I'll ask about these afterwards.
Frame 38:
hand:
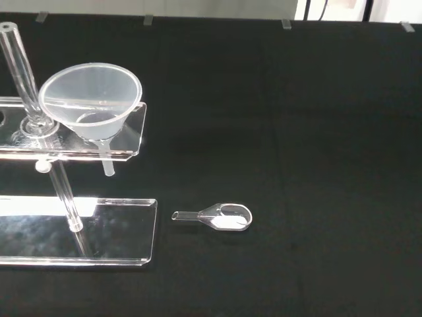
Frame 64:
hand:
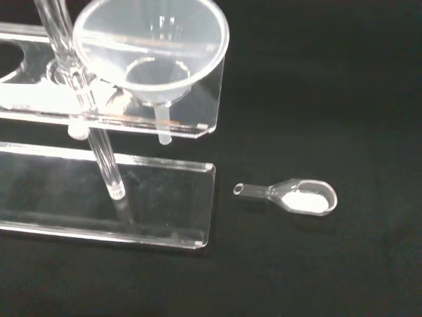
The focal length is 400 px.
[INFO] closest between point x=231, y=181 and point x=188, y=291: point x=188, y=291
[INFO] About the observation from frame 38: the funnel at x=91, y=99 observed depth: 39.7 centimetres
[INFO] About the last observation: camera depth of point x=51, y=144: 45.7 centimetres
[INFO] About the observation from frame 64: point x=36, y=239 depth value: 39.7 centimetres
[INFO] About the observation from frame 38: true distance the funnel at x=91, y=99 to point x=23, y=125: 6.9 centimetres
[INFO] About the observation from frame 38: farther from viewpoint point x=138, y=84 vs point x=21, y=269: point x=21, y=269
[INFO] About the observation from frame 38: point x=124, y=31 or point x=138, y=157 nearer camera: point x=138, y=157
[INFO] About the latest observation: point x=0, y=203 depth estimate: 41.5 centimetres
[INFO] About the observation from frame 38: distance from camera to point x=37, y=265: 48.9 centimetres
